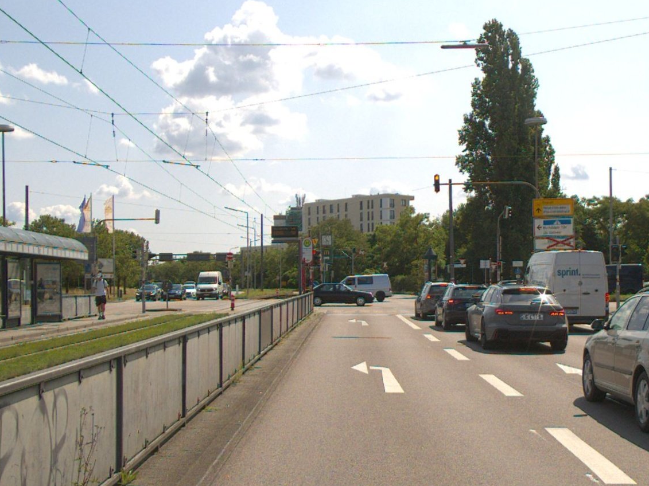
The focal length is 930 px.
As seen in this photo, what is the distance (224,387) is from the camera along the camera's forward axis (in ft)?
38.0

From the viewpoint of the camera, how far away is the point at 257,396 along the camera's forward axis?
37.4 feet

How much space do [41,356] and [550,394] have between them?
447 inches

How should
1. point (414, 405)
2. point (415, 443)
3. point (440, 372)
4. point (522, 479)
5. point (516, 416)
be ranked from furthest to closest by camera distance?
1. point (440, 372)
2. point (414, 405)
3. point (516, 416)
4. point (415, 443)
5. point (522, 479)

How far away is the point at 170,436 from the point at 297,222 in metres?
26.0

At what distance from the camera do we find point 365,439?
356 inches

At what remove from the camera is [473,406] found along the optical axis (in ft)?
37.4

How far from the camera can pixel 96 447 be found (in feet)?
17.8

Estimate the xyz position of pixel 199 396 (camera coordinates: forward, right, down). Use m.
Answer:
(9.93, -1.32, 1.57)

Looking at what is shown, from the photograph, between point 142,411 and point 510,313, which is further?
point 510,313

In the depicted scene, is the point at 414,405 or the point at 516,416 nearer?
the point at 516,416

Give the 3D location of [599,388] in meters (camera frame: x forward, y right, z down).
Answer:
(11.76, 3.56, 1.79)

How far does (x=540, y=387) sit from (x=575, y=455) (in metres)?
5.20

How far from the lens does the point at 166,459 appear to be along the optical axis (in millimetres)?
7453

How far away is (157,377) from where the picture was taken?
25.3ft

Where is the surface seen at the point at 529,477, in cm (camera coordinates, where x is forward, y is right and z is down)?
(714, 160, 175)

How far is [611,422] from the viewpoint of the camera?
32.6ft

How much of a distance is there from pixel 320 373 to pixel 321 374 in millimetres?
230

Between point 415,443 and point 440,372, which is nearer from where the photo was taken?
point 415,443

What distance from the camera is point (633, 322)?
10.6 metres

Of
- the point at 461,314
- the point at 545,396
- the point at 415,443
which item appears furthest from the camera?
the point at 461,314

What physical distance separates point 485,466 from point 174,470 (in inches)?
101

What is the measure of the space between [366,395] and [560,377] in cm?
399
